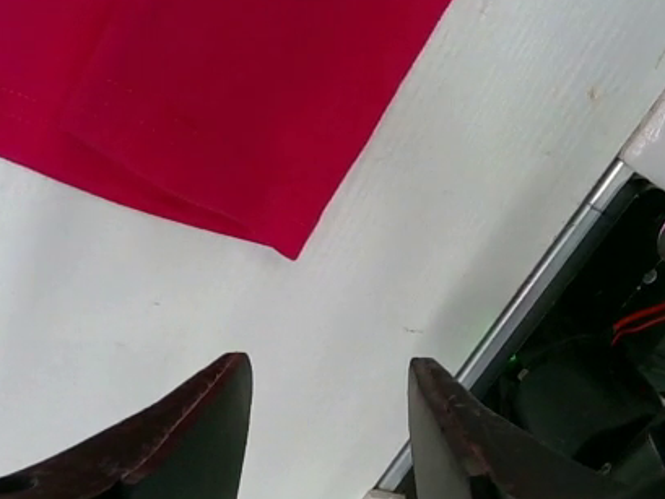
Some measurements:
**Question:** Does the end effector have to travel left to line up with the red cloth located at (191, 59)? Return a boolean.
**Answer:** true

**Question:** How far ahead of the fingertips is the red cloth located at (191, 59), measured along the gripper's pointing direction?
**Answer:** 0.103 m

